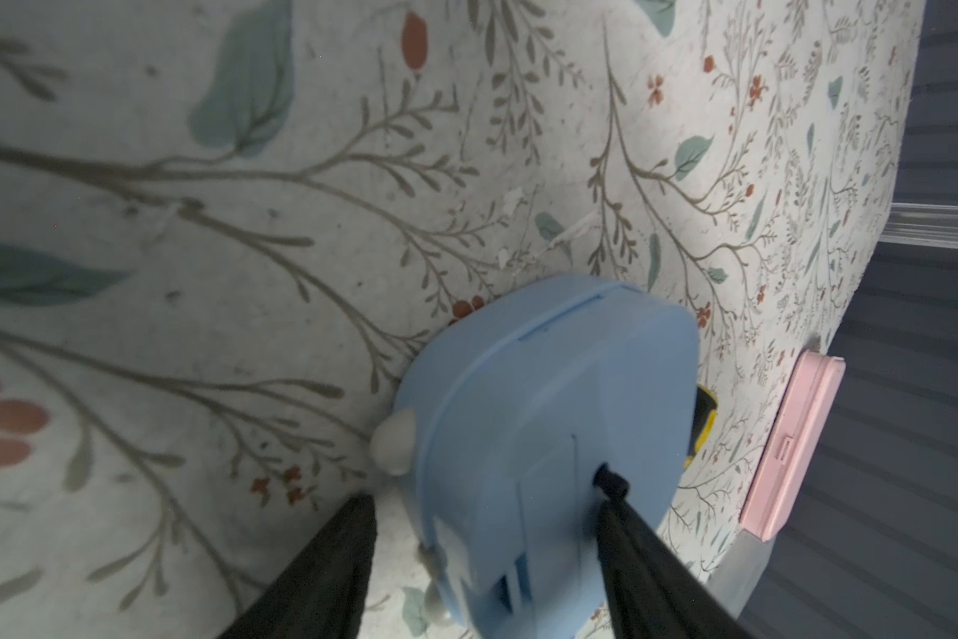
Where along the depth axis is the alarm at pixel column 547, row 399, counting from the camera, in inches? Format: JSON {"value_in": 2.9}
can u tell if the alarm at pixel column 547, row 399 is left or right of gripper
Format: JSON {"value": "right"}
